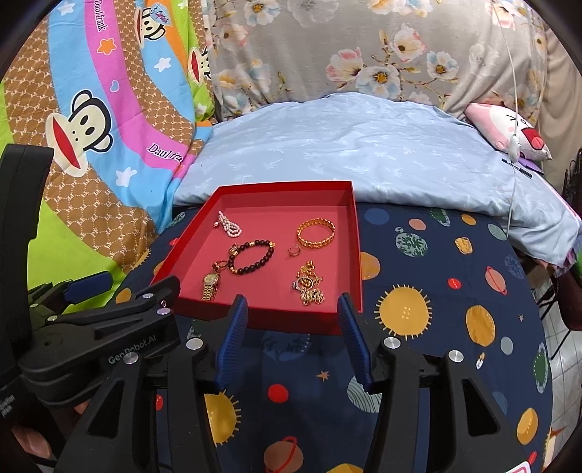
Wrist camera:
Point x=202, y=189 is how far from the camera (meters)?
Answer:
approx. 0.424 meters
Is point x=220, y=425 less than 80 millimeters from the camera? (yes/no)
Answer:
no
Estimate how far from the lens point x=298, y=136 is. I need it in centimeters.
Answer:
approx. 59.9 centimeters
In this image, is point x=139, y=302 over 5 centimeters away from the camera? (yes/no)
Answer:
yes
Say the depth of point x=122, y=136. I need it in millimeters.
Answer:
approx. 410 millimeters
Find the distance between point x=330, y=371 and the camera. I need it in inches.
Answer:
approx. 7.3 inches
